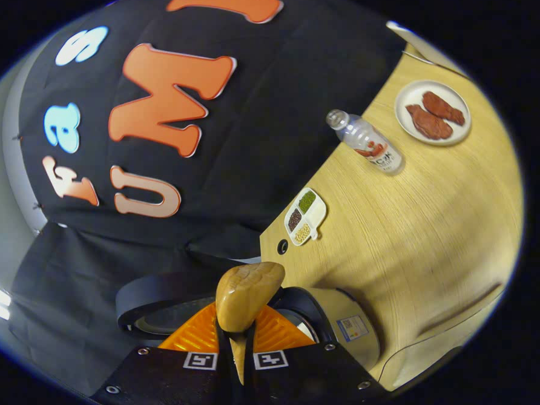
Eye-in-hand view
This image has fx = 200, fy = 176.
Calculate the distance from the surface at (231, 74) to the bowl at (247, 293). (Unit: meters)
0.512 metres.
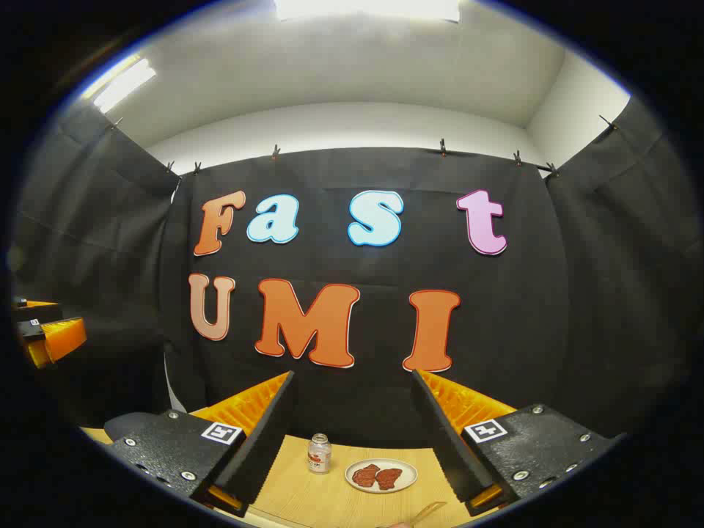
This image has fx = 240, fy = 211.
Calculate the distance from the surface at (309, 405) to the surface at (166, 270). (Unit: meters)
0.847 metres.
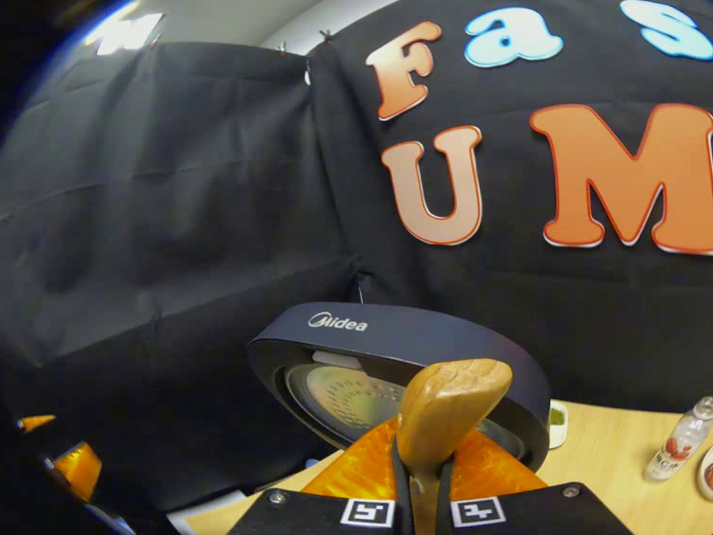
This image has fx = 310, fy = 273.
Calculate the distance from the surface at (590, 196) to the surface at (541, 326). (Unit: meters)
0.325 metres.
